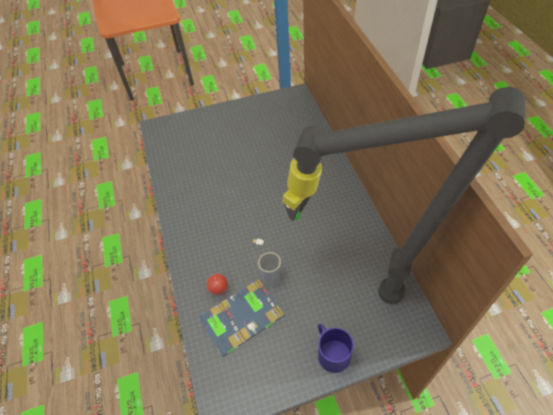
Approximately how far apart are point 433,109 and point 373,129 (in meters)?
2.057

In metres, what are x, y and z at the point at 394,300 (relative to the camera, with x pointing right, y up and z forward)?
(0.344, -0.270, 1.268)

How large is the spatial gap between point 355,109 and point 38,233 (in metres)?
1.713

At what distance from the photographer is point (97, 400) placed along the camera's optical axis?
178.4 centimetres

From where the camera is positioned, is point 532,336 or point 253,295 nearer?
point 253,295

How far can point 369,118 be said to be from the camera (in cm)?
133.5

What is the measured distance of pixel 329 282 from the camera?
135.1cm

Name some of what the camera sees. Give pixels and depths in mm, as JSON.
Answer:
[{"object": "mug", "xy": [334, 349], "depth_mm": 1224}, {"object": "book", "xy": [240, 317], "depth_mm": 1293}, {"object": "cup", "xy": [270, 264], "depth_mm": 1345}]

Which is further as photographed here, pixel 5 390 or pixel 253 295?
pixel 5 390

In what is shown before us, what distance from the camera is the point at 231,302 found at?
1.323 m

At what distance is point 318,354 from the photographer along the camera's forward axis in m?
1.199

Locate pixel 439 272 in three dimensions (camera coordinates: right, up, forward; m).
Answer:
(0.440, -0.174, 1.162)

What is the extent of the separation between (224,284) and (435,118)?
0.810m

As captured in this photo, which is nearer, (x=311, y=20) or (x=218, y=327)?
(x=218, y=327)

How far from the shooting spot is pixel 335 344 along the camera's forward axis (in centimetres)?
123.2

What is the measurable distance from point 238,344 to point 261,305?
12.8 centimetres

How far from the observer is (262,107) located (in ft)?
6.040

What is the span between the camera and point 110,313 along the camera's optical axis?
1999 mm
